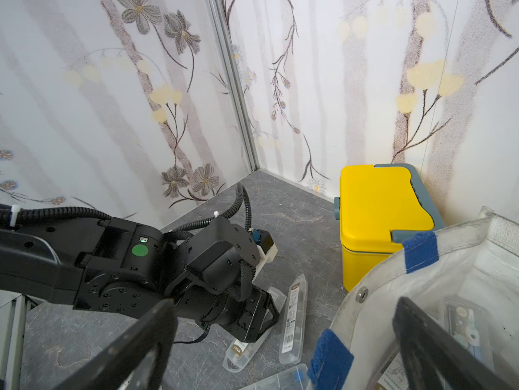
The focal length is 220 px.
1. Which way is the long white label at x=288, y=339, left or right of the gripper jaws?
Right.
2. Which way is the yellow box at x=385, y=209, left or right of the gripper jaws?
Right.
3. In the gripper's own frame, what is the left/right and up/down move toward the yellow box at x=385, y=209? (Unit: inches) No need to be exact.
7 in right; 5 in down.
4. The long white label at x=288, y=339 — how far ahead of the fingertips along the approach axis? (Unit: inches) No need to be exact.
Approximately 7 in.
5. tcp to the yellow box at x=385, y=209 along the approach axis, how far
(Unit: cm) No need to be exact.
Approximately 27 cm.
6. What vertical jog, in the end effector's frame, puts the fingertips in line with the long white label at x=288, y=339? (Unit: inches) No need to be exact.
12 in down.
